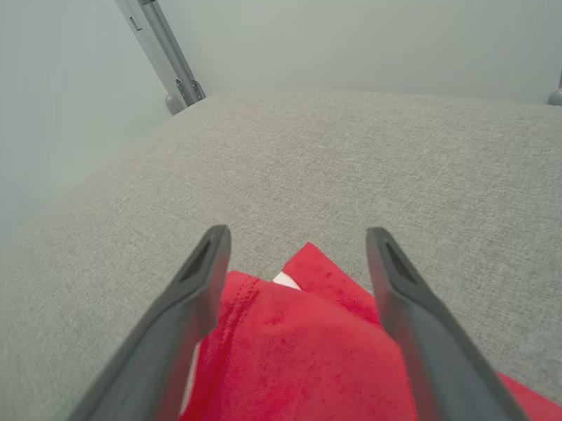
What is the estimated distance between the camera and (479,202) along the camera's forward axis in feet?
0.73

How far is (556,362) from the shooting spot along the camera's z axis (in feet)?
0.49

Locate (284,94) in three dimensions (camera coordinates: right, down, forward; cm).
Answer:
(0.5, -15.2, 45.7)

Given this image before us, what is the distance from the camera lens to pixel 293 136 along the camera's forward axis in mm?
361

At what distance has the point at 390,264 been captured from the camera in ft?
0.30

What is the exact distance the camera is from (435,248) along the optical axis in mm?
210

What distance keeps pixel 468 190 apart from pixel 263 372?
17.9 cm

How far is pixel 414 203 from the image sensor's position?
0.791ft

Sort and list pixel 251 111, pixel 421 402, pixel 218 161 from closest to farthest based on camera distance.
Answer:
pixel 421 402 < pixel 218 161 < pixel 251 111

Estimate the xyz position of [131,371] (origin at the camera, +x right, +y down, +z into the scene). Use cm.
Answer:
(-2.8, 3.0, 6.5)

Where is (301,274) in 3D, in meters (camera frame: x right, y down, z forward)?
(0.011, 0.035, 0.191)

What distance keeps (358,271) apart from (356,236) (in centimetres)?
2.9

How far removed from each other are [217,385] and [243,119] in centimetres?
34.1

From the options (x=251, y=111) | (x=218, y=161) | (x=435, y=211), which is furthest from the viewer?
(x=251, y=111)

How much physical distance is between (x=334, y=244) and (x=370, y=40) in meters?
0.54

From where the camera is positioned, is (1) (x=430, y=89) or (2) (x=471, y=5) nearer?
(2) (x=471, y=5)

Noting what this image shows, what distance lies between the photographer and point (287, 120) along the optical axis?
1.298ft

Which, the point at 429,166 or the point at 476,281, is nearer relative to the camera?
the point at 476,281

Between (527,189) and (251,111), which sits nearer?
(527,189)

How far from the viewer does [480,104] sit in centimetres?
31.9

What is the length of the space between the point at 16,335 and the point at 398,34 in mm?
675

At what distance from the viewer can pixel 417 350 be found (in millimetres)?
71

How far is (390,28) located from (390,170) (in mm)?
449
